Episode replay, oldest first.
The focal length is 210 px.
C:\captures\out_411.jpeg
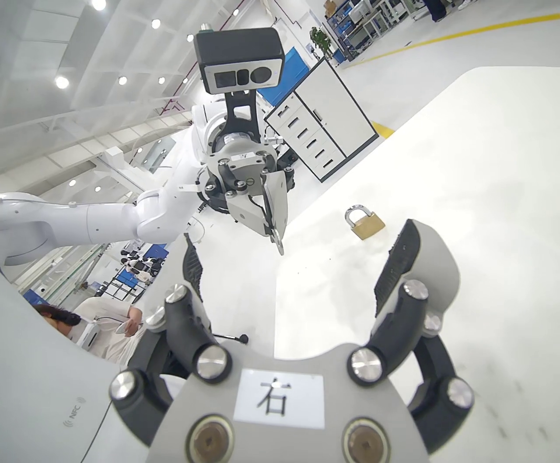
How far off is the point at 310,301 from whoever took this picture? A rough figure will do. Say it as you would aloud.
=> thirty-six centimetres
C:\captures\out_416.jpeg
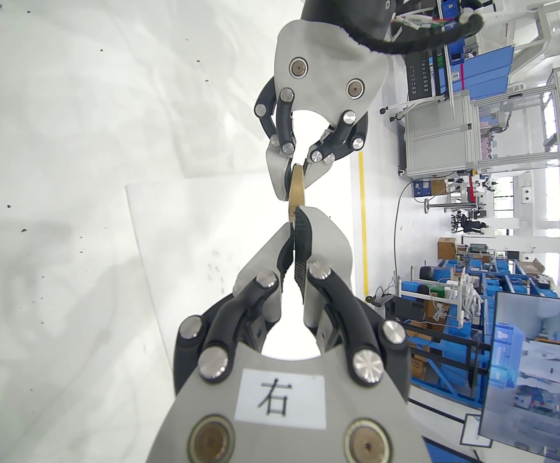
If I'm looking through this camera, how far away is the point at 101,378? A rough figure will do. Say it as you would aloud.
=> seventeen centimetres
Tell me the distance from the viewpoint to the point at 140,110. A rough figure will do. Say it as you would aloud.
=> twenty centimetres
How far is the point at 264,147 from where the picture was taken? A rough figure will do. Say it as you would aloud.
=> thirty centimetres
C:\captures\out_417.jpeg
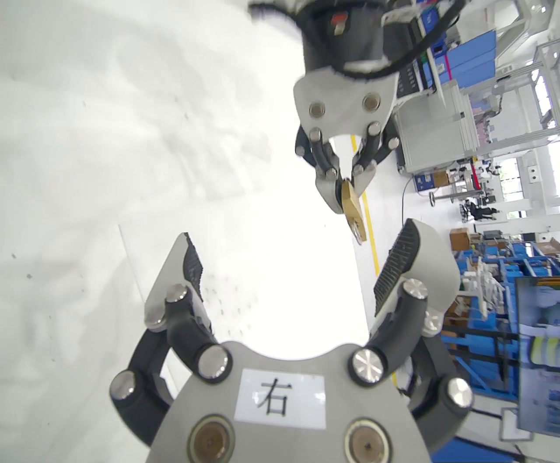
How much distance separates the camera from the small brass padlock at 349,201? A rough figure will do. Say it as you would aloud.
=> seventeen centimetres
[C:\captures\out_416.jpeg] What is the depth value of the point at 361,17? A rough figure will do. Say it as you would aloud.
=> eleven centimetres
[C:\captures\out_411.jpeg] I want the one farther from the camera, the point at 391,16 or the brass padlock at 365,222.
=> the point at 391,16
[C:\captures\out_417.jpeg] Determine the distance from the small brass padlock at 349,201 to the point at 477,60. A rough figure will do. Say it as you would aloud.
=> eight hundred seventy-three centimetres
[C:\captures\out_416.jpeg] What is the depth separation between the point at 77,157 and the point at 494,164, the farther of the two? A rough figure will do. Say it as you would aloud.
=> two hundred thirteen centimetres
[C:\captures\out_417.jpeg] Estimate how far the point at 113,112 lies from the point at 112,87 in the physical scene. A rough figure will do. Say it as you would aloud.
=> three centimetres
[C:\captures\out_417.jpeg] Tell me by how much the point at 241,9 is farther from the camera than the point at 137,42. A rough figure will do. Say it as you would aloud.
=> eleven centimetres
